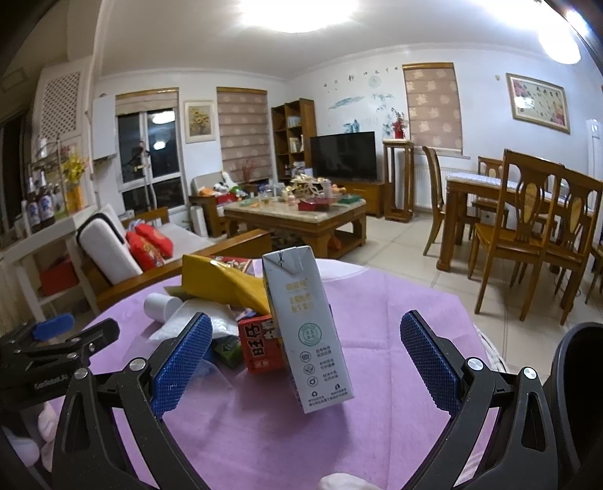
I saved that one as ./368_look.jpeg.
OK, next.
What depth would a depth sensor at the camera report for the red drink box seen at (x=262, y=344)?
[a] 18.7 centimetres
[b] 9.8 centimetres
a
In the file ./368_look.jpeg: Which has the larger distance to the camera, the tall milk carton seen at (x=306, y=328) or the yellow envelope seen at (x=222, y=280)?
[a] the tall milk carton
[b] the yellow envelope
b
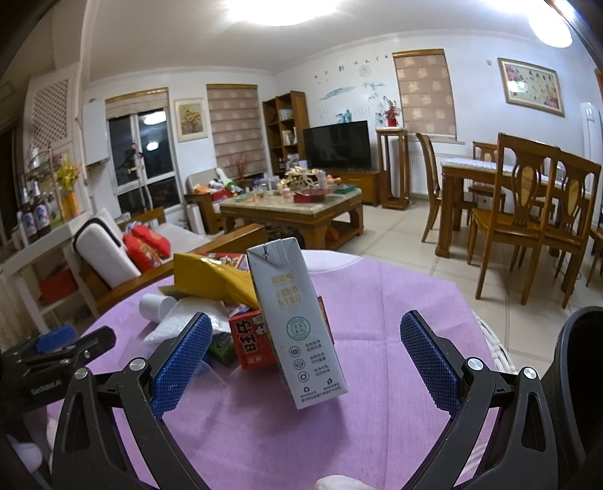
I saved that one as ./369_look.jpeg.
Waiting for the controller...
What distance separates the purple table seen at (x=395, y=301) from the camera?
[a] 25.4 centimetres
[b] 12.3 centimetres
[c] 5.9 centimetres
a
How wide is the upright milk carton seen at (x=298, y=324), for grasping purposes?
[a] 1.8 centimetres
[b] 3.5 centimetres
b
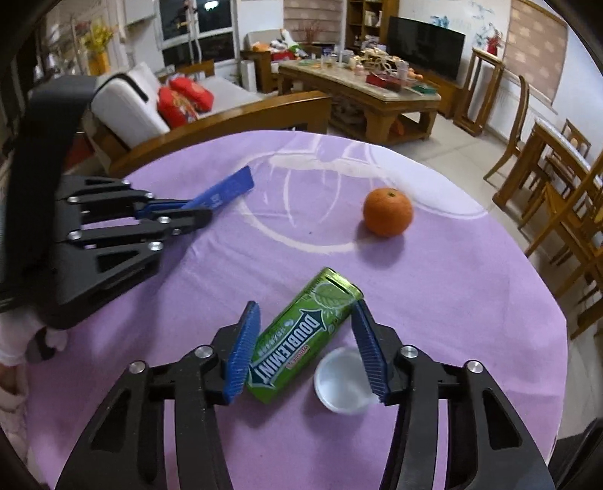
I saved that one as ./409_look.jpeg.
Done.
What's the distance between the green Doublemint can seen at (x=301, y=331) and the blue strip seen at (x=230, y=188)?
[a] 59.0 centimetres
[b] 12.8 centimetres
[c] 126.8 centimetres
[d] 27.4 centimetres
b
